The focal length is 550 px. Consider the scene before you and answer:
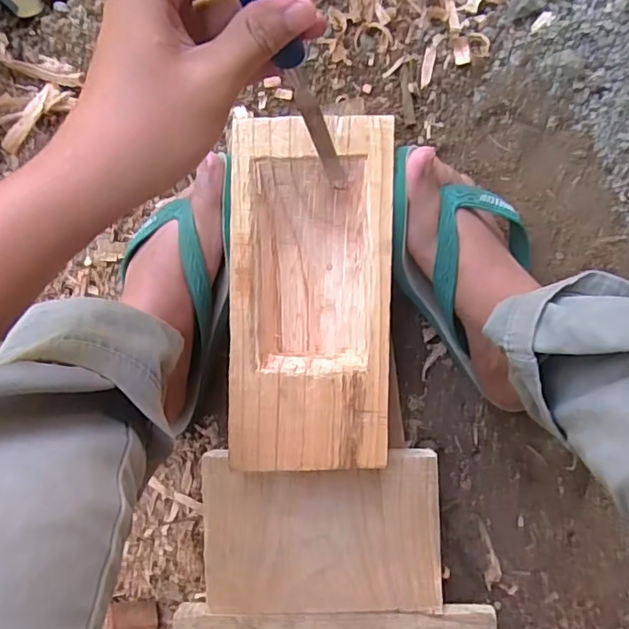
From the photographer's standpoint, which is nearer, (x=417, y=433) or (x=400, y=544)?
(x=400, y=544)

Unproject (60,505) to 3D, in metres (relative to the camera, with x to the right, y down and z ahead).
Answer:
(-0.093, 0.070, 0.202)

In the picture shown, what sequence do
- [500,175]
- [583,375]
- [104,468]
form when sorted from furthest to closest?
[500,175], [583,375], [104,468]

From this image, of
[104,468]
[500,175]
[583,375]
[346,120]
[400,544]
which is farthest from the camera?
[500,175]

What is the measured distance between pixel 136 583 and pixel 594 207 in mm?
546

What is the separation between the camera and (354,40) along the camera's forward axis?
477 mm

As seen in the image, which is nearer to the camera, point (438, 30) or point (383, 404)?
point (383, 404)

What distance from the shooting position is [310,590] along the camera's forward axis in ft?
1.465

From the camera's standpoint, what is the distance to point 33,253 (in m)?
0.234

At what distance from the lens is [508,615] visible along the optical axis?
1.697 ft

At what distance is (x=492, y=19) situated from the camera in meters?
0.470

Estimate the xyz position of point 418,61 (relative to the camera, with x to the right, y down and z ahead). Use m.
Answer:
(0.091, -0.220, 0.480)

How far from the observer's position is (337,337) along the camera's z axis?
1.444 feet

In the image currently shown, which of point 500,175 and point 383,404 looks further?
point 500,175

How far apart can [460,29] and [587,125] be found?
136mm

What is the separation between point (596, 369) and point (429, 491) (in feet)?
0.574

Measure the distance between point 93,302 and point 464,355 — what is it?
0.307m

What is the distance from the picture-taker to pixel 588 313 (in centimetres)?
31.1

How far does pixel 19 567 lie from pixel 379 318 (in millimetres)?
281

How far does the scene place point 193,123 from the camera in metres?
0.243

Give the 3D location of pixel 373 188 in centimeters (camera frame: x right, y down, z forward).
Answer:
(4.3, -9.0, 39.6)

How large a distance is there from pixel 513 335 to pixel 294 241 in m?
0.185

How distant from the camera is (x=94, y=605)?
198 mm
